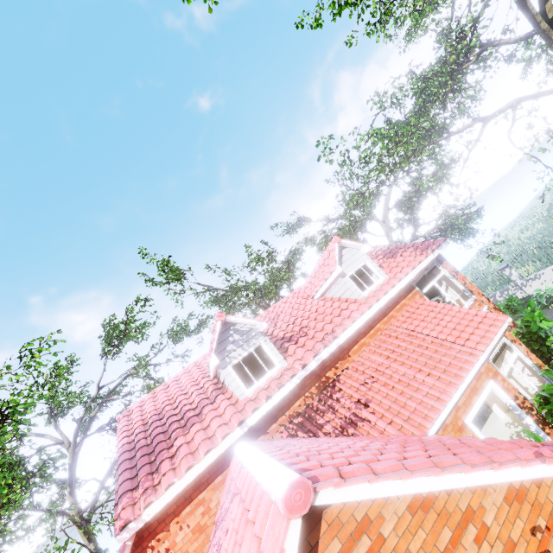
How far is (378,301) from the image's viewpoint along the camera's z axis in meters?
11.3

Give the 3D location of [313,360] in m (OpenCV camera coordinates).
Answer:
(1.21, 2.77, 9.08)

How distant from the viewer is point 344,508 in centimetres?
292

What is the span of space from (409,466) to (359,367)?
6767 millimetres

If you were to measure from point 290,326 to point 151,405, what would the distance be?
6.45m

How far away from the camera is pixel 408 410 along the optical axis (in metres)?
7.61

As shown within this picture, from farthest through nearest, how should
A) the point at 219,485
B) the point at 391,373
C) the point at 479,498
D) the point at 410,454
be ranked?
the point at 391,373 → the point at 219,485 → the point at 410,454 → the point at 479,498

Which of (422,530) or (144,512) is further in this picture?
(144,512)

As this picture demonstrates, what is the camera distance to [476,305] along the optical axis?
12352mm

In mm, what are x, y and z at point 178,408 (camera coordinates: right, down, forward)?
(-3594, 4829, 10133)

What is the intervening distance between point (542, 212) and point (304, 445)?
41643 mm

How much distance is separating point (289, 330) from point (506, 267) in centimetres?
1606

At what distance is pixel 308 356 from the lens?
9195 mm

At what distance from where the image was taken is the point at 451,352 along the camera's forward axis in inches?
345

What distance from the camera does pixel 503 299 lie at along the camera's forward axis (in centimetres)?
1930

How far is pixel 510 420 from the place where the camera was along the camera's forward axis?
9.83m

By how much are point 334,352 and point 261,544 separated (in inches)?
301

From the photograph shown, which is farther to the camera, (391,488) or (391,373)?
(391,373)

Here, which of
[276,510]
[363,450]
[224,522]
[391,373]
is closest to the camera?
[276,510]

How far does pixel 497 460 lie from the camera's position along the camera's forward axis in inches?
129

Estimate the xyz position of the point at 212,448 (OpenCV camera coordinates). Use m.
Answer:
(-1.77, 4.74, 7.60)

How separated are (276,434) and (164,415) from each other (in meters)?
4.40
